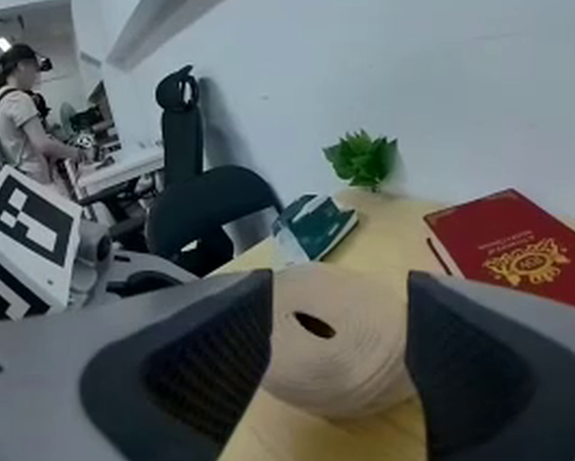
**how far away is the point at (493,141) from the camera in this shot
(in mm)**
Its depth is about 481mm.

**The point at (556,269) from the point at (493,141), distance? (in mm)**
About 258mm apart.

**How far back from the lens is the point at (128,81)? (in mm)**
Approximately 2663mm.

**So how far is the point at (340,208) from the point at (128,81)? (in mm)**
approx 2832mm

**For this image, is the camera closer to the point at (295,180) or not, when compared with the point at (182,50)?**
yes

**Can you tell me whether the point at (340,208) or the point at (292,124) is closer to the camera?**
It looks like the point at (340,208) is nearer.

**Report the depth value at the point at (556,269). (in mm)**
Around 327mm.

